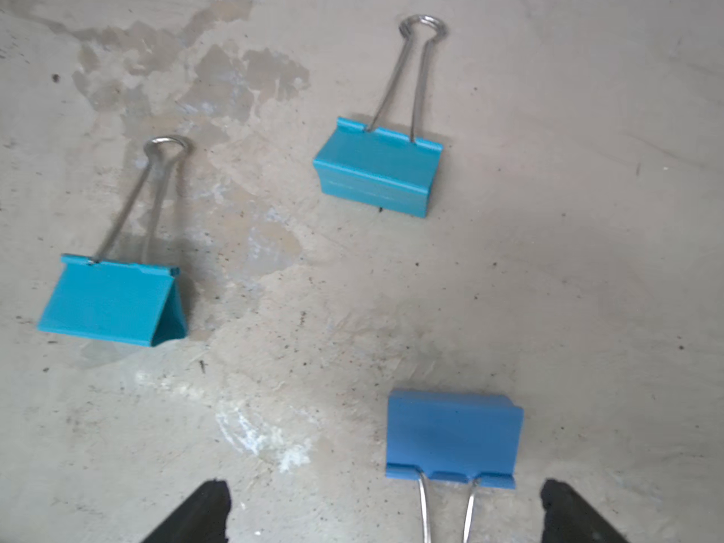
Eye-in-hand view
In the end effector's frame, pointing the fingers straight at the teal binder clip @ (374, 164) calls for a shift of 6 mm to the left and 60 mm up.
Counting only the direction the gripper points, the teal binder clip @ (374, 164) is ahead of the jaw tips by 108 mm.
